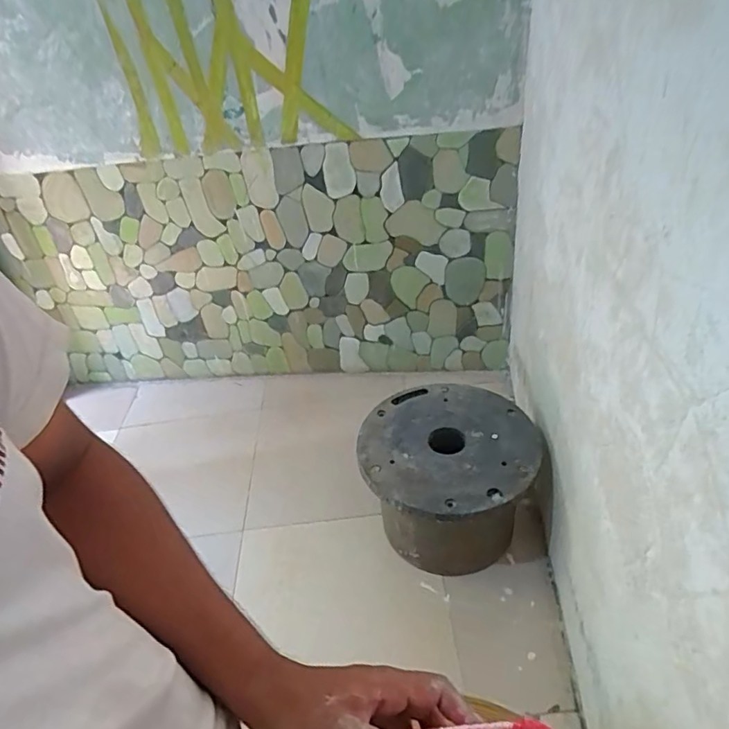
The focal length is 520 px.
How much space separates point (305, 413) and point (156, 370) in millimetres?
739

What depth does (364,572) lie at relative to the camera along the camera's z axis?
1.58 m

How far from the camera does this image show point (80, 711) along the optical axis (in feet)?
0.75

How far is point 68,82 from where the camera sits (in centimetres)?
160.0

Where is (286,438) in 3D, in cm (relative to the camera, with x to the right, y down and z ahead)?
(-31.5, 30.1, 210.0)

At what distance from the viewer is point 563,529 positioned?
1.34 metres

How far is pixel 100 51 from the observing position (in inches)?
60.05

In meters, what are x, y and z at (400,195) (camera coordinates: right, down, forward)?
(0.123, -0.585, 1.795)

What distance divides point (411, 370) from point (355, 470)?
1.905 ft

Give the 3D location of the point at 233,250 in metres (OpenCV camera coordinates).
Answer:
(-0.499, -0.433, 1.976)

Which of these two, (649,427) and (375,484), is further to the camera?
(375,484)

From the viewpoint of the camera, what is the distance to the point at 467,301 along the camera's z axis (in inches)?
82.10

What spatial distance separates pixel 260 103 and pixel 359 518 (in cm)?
134.3

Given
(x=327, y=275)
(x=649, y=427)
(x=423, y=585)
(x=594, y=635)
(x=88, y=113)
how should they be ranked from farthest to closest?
(x=327, y=275)
(x=88, y=113)
(x=423, y=585)
(x=594, y=635)
(x=649, y=427)

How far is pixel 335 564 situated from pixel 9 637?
149.1 centimetres

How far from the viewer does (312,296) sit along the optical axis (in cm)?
207.3

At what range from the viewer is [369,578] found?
156.3cm

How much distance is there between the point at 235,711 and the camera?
1.095ft

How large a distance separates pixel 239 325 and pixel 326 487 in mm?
792

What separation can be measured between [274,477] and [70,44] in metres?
1.51

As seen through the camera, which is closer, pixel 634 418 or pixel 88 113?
pixel 634 418

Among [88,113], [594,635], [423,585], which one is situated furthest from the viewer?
[88,113]
